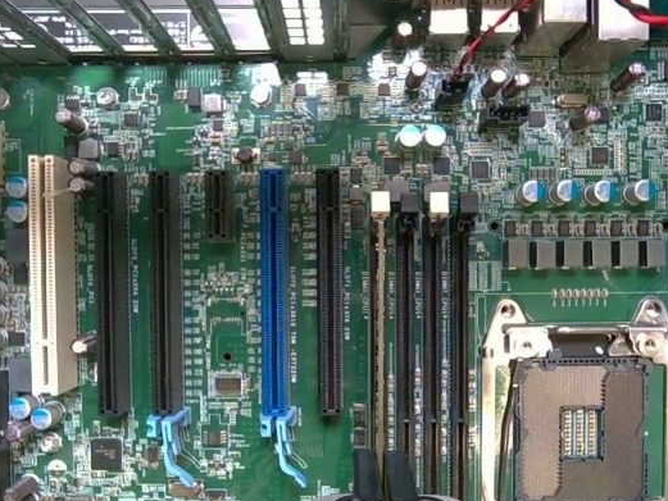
How much is the distance from the CPU socket at x=582, y=431 to the ram at x=380, y=333? [inches] Roughly is fine. ~3 in
So how far away from us is the ram at x=380, y=333 in this picture? [inches] Roughly is fine. ~7 in
What's the z-distance of the CPU socket at x=582, y=431 from the camera? [inches] Roughly is fine. ~7 in
Find the distance between the surface at x=589, y=460 and the surface at x=148, y=17. [inches] Roughly is fine. ~9 in
Depth comparison between the surface at x=148, y=17 and the surface at x=198, y=86: which is farther? the surface at x=198, y=86
How far is the surface at x=489, y=390 to the surface at x=327, y=181? [inches] Roughly is fine. ~4 in
Work out how far the surface at x=589, y=460 is from the camera's viewpoint. [inches] Roughly is fine. ~7 in
Please tell me the depth of the surface at x=519, y=26 as seen from the camera. [inches] Roughly is fine. ~7 in
